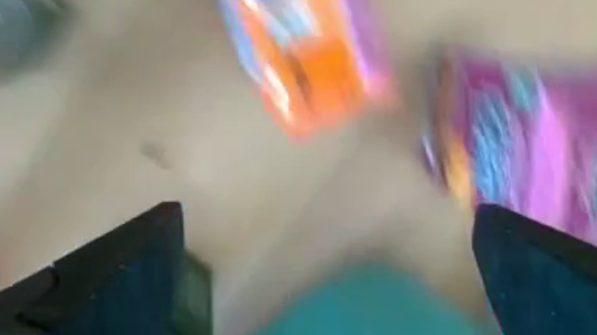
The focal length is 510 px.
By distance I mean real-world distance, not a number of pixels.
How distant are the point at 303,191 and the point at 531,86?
150 mm

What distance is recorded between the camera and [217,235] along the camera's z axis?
29.7cm

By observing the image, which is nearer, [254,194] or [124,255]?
[124,255]

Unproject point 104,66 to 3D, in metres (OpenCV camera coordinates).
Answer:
(-0.101, -0.052, 0.259)

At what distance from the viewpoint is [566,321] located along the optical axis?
0.080 m

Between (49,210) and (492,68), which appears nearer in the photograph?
(492,68)

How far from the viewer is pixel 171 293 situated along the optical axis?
100 millimetres

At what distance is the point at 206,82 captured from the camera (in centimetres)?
27.0

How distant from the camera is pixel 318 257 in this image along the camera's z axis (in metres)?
0.312

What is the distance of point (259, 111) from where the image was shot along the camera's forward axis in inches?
10.99

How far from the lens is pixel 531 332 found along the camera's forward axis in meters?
0.089

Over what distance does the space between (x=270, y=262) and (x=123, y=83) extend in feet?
0.437

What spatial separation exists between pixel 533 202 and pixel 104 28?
21.2 cm

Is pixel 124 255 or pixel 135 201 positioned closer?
pixel 124 255

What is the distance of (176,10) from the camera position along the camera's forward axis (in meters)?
0.256

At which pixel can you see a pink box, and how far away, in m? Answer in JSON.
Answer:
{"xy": [539, 158], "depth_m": 0.177}

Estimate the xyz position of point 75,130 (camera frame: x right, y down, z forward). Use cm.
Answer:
(-11.8, -2.0, 26.6)

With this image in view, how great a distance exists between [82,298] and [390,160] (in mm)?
250
